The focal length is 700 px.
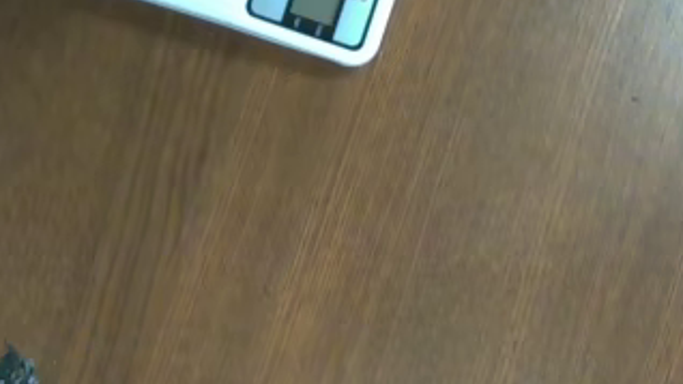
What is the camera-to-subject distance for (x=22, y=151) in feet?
1.125

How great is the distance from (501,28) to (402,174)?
85 mm

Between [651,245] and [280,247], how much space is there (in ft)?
0.575

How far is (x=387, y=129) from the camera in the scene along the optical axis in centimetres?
33.2

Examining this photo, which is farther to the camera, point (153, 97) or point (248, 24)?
point (153, 97)

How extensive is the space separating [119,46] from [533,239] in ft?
0.723

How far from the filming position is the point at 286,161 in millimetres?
335

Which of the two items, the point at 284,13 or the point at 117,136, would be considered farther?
the point at 117,136

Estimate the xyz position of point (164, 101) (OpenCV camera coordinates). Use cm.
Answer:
(-8.5, -4.4, 33.9)

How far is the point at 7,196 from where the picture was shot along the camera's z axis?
0.343 metres

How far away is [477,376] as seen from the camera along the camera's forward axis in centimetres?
32.6

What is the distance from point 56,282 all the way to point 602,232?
0.260 metres

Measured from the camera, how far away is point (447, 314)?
0.328m

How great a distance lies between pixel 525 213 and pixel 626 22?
0.344 ft

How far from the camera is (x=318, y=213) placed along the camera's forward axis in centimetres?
33.3

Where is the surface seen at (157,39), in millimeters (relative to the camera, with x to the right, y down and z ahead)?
(-89, -74, 341)

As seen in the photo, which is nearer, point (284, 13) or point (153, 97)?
point (284, 13)

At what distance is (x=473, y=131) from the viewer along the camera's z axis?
330 millimetres

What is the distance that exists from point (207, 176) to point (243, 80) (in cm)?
5.0

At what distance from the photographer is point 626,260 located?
1.063 feet

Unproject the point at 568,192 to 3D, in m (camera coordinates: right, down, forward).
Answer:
(0.108, 0.000, 0.327)
